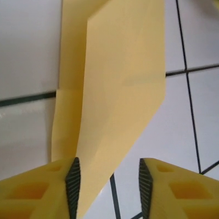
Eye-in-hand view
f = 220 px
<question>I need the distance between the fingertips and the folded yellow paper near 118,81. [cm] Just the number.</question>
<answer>7</answer>
